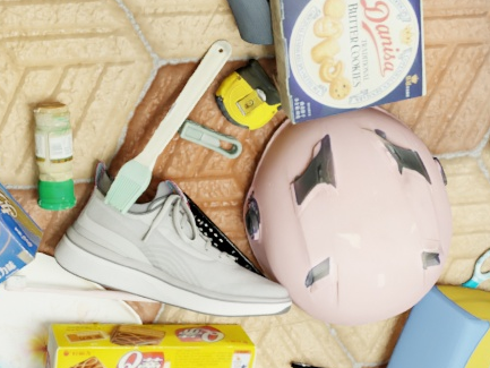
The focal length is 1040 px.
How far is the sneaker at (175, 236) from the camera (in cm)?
112.5
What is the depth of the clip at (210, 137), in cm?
114.2
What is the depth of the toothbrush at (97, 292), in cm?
115.4
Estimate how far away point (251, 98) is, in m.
1.106
